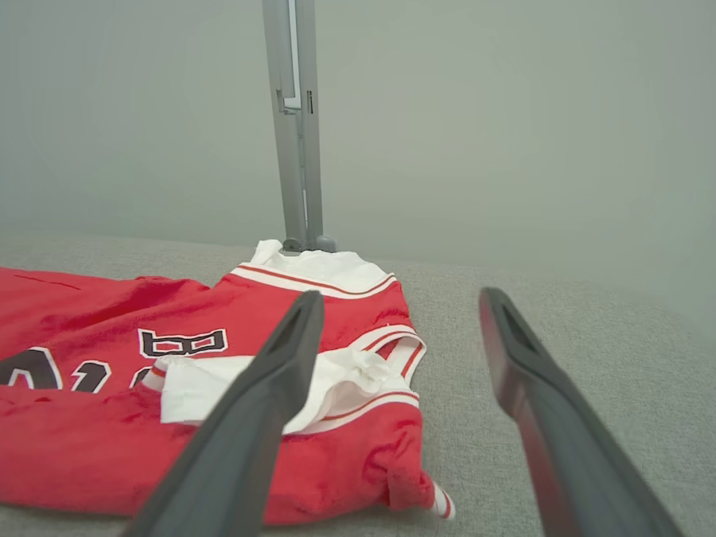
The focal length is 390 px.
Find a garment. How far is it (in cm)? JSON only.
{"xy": [77, 366], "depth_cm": 26.0}
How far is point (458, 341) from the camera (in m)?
0.319
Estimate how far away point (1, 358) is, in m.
0.262
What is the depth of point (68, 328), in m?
0.291
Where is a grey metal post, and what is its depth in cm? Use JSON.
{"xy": [293, 111], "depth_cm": 66.3}
